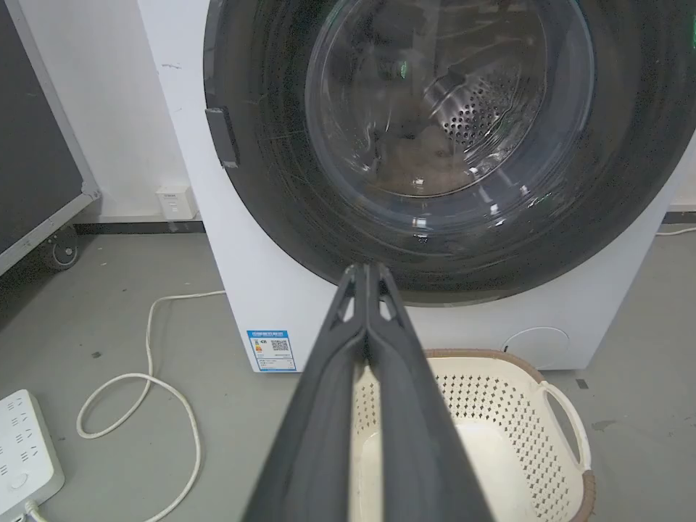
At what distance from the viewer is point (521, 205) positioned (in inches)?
16.59

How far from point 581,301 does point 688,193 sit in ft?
2.654

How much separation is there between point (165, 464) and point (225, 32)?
622 millimetres

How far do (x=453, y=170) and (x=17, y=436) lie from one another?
83.3cm

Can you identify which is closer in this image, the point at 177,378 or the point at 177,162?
the point at 177,378

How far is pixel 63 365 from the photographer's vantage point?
77.1 cm

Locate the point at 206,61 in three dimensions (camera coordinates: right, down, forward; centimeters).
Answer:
(-13.7, -19.2, 34.1)

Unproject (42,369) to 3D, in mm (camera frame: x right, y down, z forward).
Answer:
(-643, 229, 768)

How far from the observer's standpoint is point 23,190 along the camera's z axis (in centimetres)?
87.3

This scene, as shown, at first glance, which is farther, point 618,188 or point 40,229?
point 40,229

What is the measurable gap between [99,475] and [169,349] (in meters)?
0.253

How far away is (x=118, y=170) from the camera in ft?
3.519

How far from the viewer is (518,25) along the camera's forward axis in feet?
1.110

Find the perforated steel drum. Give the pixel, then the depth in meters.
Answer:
(483,116), 0.407 meters

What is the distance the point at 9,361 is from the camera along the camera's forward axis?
2.610 feet

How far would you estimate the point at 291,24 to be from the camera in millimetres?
333

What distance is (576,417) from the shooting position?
1.317 ft

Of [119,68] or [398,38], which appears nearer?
[398,38]
